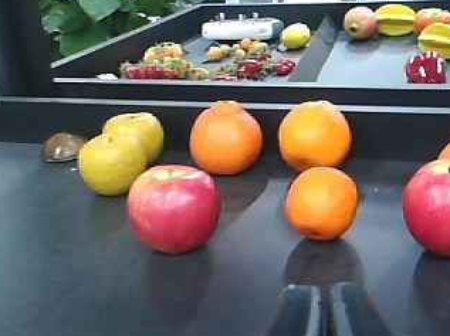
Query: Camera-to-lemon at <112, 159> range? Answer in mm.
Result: 866 millimetres
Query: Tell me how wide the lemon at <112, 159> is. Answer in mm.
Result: 79 millimetres
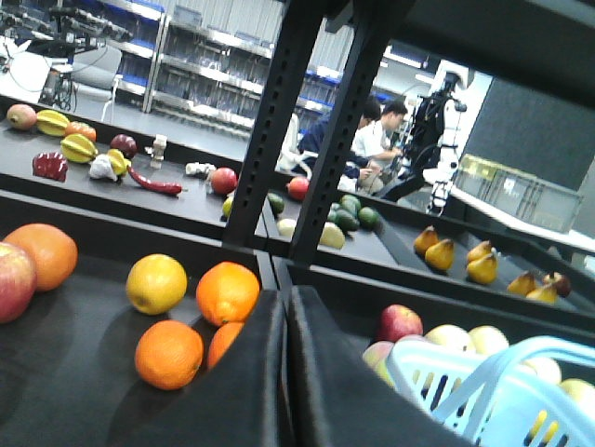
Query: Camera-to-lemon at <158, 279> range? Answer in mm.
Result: 635 millimetres
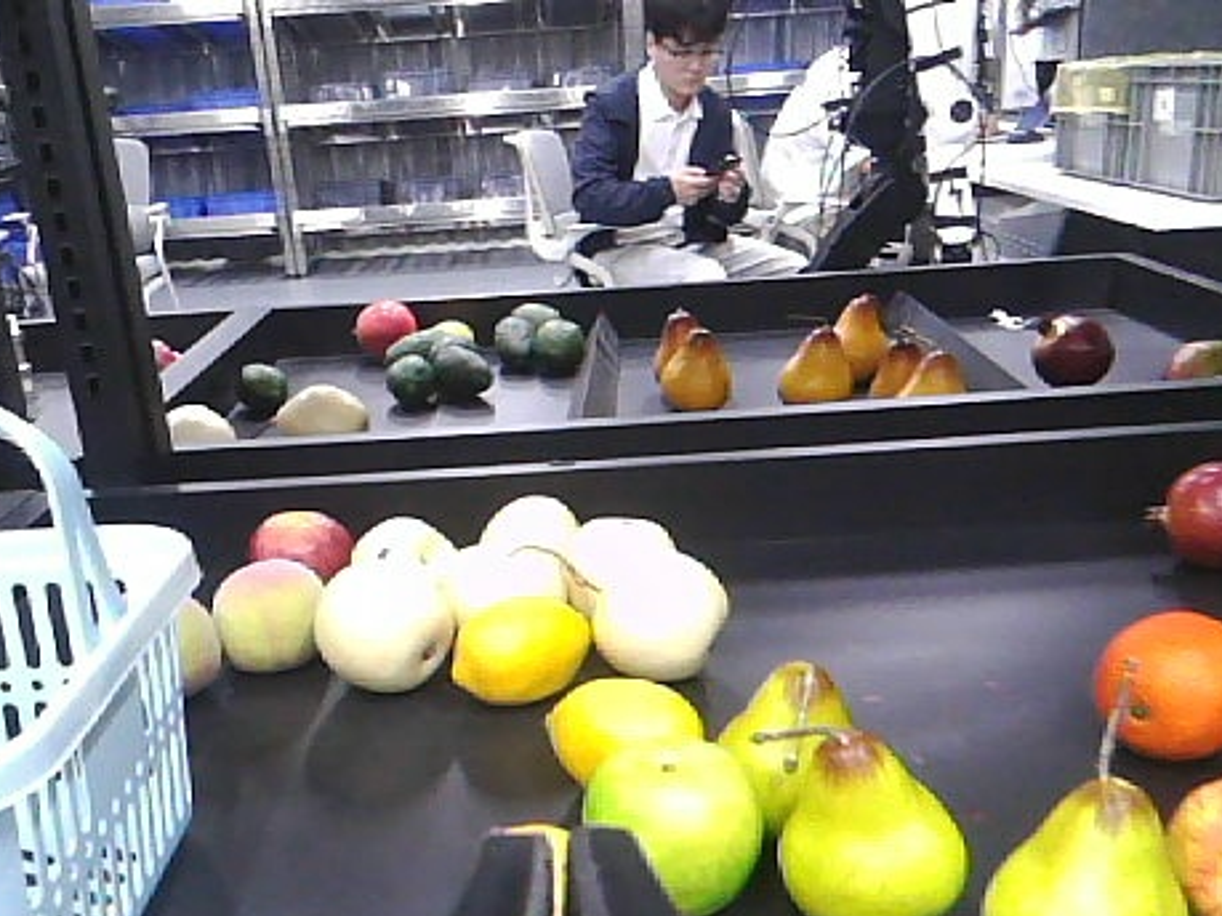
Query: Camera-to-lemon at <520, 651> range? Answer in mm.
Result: 769 millimetres
